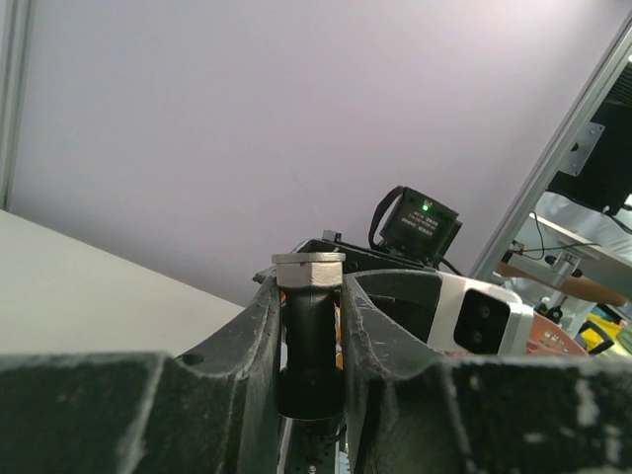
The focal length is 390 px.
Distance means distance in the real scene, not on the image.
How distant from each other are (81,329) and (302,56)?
1.975ft

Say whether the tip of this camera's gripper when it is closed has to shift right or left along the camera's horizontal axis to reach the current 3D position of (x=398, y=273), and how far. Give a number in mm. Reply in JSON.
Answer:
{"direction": "right", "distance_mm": 53}

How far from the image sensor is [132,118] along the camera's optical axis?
2.535ft

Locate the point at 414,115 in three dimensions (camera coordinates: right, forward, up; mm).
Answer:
(183, 736, 236)

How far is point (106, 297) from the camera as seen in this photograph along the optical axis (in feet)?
2.240

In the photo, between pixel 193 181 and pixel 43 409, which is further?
pixel 193 181

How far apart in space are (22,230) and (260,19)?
62.3 cm

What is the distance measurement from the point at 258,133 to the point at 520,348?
0.644 m

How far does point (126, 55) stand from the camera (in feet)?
2.410

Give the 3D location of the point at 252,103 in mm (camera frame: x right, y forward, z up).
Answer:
(-130, 749, 263)

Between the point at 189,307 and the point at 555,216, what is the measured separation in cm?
82.9

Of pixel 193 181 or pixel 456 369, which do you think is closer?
pixel 456 369

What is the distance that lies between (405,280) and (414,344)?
169 millimetres

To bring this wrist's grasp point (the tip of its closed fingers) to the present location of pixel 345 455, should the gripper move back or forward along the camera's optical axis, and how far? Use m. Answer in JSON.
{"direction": "forward", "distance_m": 0.430}

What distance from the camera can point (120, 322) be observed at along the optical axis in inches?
25.31

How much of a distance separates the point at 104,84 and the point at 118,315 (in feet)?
1.495

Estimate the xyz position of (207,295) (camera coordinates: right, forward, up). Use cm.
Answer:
(-23.5, 81.4, -12.3)

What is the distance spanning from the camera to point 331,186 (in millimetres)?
793

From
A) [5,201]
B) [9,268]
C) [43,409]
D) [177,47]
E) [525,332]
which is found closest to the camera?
[43,409]

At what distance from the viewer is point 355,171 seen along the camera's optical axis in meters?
0.779

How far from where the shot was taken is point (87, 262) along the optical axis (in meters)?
0.750

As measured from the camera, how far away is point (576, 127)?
2.319ft

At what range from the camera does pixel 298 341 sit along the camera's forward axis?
12.5 cm

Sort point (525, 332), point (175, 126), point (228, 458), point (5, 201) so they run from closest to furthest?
1. point (228, 458)
2. point (525, 332)
3. point (175, 126)
4. point (5, 201)

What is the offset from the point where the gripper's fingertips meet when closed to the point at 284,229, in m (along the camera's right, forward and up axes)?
(-0.071, 0.681, 0.036)

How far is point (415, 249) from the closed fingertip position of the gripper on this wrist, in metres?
0.208

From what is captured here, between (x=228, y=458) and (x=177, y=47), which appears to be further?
(x=177, y=47)
